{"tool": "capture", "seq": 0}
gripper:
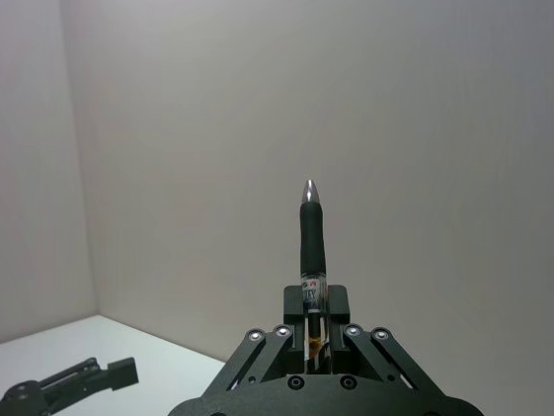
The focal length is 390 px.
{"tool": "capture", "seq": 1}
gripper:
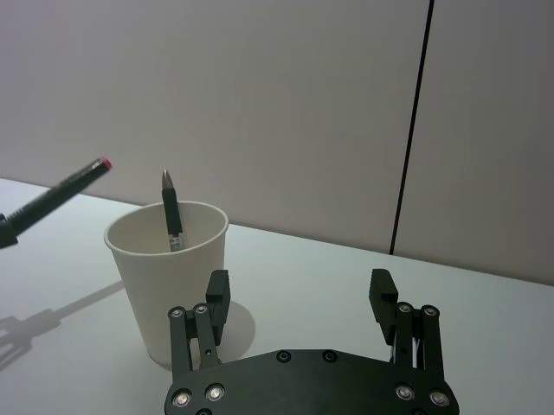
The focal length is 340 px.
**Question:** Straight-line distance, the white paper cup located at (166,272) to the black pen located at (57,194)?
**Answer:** 0.139 m.

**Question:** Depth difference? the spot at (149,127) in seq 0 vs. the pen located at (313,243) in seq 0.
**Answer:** 0.474 m.

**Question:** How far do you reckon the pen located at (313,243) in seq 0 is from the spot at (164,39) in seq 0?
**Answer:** 0.531 m.

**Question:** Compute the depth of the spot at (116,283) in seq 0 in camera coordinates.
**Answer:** 0.803 m.

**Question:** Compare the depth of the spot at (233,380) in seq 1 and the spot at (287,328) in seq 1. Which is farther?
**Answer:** The spot at (287,328) in seq 1.

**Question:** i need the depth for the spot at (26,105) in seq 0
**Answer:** 0.793 m.

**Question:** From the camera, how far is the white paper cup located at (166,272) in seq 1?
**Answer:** 0.222 m.

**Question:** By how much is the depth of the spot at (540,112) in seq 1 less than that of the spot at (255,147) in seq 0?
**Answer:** 0.161 m.

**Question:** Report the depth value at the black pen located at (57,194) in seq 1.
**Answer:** 0.283 m.

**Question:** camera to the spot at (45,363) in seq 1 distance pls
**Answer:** 0.272 m.

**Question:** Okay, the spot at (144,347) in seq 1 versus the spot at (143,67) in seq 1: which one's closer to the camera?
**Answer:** The spot at (144,347) in seq 1.

